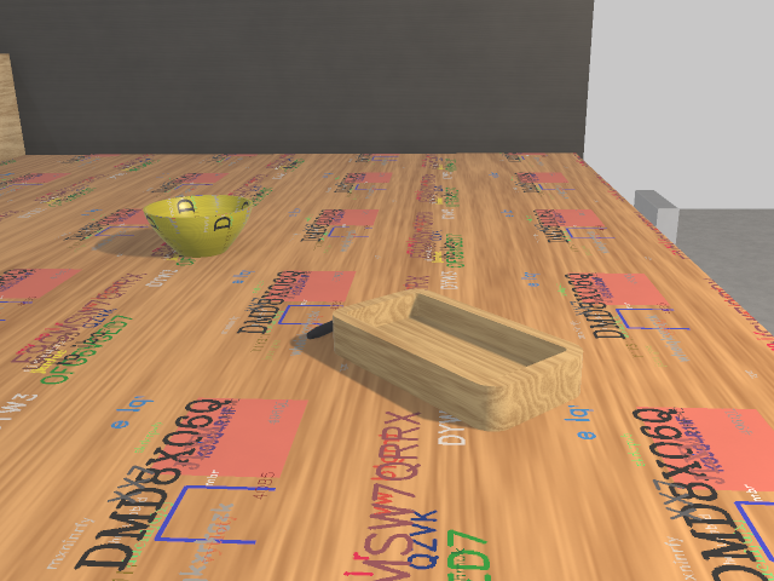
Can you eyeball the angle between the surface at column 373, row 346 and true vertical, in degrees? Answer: Around 0 degrees
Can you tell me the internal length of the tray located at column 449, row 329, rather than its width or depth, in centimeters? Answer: Around 12 centimetres
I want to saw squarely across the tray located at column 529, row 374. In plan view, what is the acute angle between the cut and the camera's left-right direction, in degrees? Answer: Around 38 degrees
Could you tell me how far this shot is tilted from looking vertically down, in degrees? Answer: Around 71 degrees
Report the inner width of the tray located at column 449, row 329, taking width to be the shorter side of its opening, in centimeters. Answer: Around 6 centimetres
